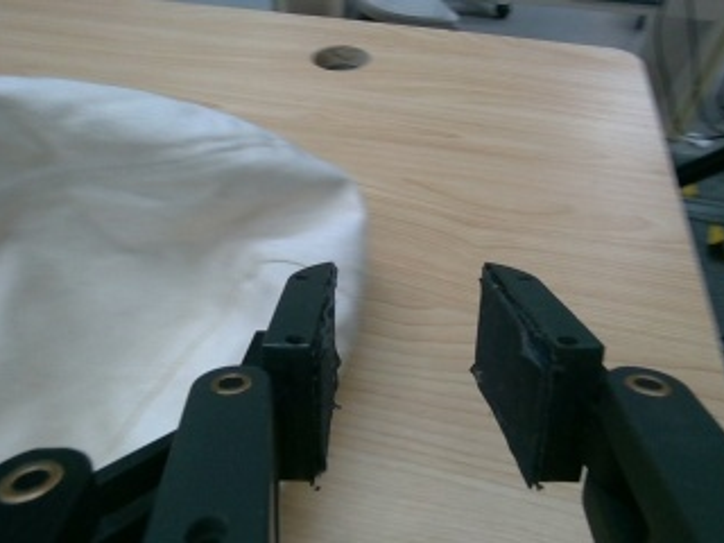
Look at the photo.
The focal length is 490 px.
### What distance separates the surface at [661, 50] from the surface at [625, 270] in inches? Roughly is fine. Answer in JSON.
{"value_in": 62}

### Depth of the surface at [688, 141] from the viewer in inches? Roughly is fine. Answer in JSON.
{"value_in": 60}

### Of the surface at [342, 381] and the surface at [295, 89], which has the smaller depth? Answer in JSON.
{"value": "surface at [342, 381]"}

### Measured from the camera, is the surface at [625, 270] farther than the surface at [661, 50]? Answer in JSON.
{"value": false}

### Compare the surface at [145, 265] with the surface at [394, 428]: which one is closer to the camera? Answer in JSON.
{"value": "surface at [394, 428]"}

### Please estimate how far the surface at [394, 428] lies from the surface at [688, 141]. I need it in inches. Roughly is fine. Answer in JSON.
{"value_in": 68}

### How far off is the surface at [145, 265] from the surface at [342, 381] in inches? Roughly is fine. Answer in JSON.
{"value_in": 4}

